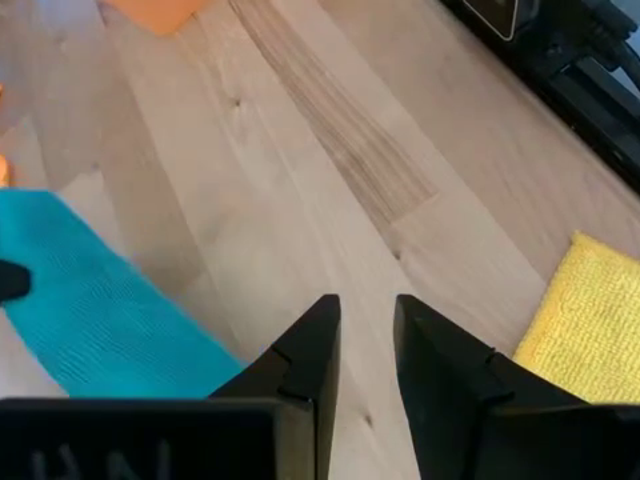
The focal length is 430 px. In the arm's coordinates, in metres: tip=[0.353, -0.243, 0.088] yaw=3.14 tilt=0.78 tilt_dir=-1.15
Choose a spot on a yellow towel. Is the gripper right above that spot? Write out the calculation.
Yellow towel: at (638, 339)
Where the gripper would land: (432, 353)
Gap right in the image ~ 0.077 m
Gap up in the image ~ 0.001 m
Image right, in the arm's axes = (cos(yaw), sin(yaw)) = (cos(3.14), sin(3.14)) = (-1.000, 0.002)
Image up, in the arm's axes = (-sin(yaw), cos(yaw)) = (-0.002, -1.000)
Move = gap right * image right + gap up * image up = 0.077 * (-1.000, 0.002) + 0.001 * (-0.002, -1.000) = (-0.077, -0.001) m
Target = tip + move = (0.353, -0.243) + (-0.077, -0.001) = (0.276, -0.244) m
Distance to move = sqrt((-0.077)**2 + (-0.001)**2) = 0.077 m
Lined up (within 0.02 m)? 0.077 >= 0.02, so no
